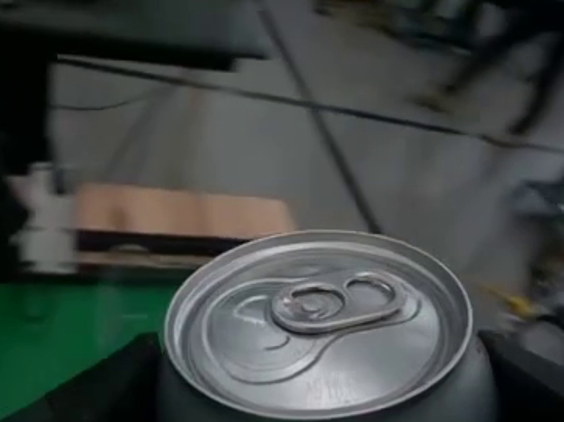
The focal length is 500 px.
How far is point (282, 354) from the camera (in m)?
0.087
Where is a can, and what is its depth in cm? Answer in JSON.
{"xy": [327, 390], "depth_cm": 8.1}
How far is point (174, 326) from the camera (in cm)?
9.4
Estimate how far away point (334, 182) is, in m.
2.299
